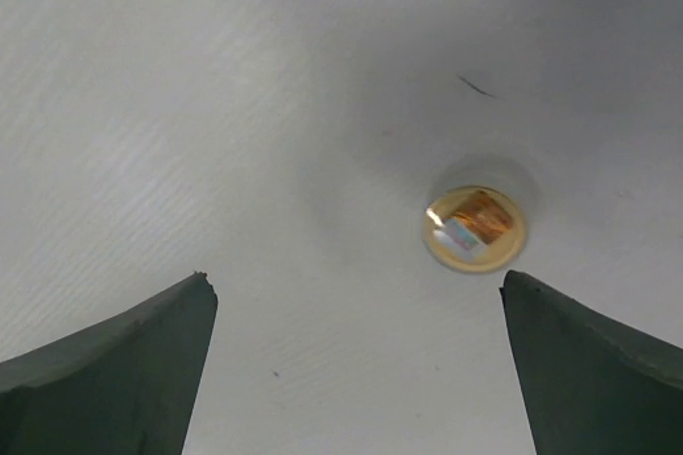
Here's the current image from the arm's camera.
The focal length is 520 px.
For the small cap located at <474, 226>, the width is 4 cm.
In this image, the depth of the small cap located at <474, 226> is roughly 19 cm.
